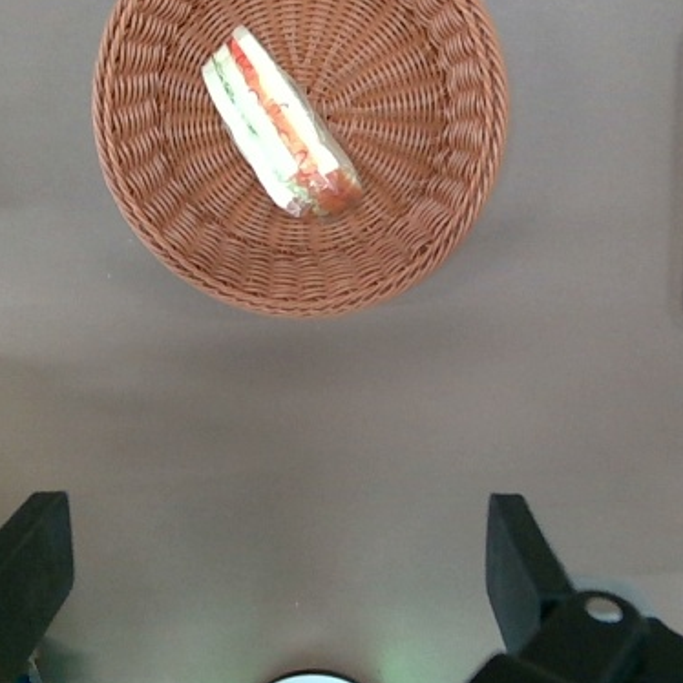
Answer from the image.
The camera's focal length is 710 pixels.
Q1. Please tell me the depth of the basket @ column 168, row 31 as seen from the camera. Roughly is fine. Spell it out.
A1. Five hundred twenty-two millimetres

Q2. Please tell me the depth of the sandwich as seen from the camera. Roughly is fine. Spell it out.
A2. Four hundred sixty-four millimetres

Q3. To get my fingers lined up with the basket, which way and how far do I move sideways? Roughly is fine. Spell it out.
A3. One hundred ten millimetres to the left

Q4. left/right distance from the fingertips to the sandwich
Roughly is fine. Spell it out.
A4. Twenty-five millimetres to the left

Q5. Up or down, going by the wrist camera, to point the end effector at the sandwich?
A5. Up

